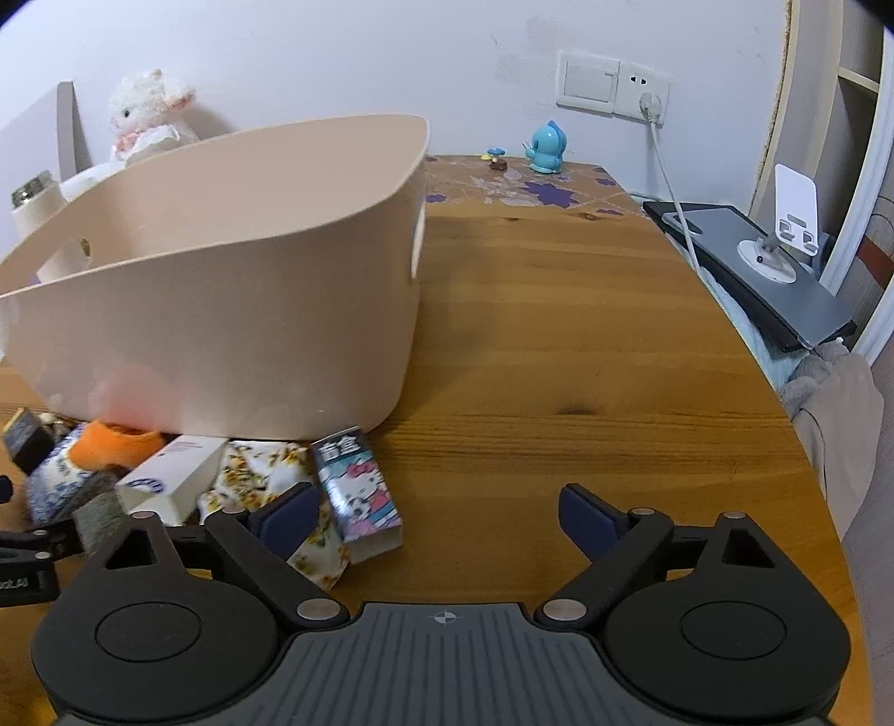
Edge to edge, the small Hello Kitty box spans 2.3 centimeters.
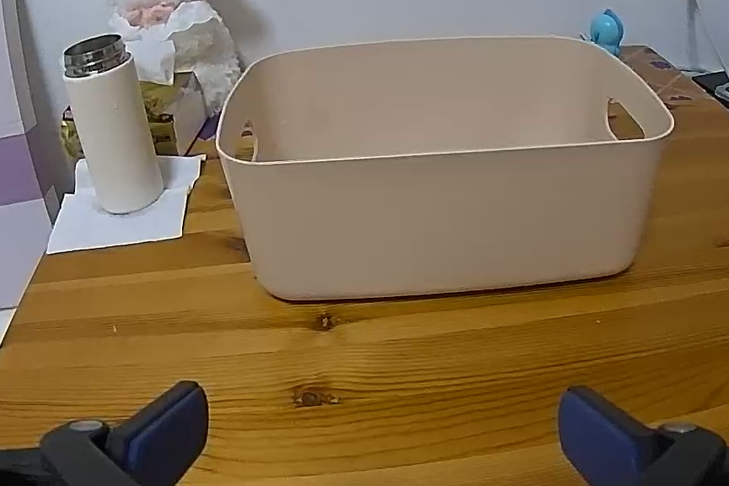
Edge to edge, the big beige bin spans 26.3 centimeters.
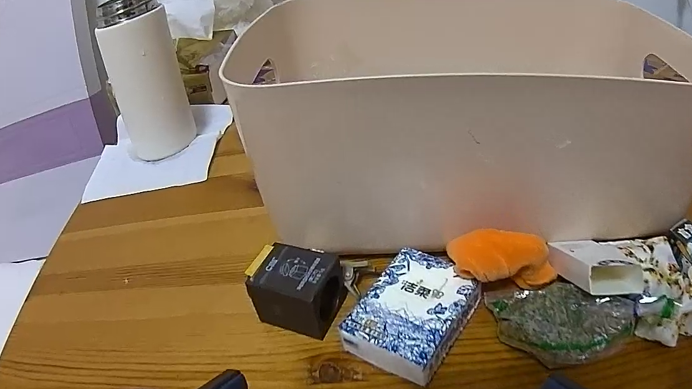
Edge to edge, the tissue box @ (403, 326) spans 4.9 centimeters.
